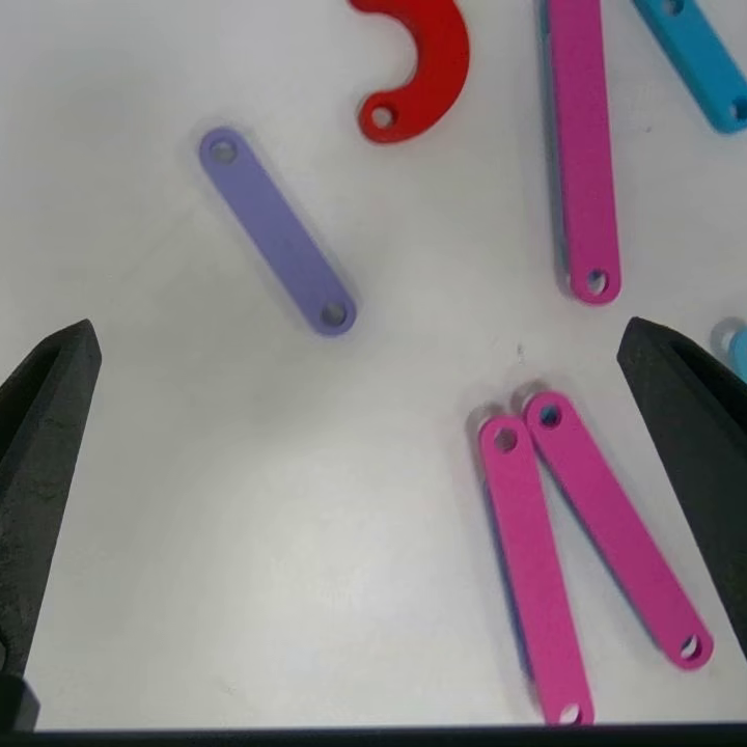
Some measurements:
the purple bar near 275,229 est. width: 1.9 centimeters.
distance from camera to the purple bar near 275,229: 24.5 centimeters.
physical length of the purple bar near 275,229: 8.8 centimeters.
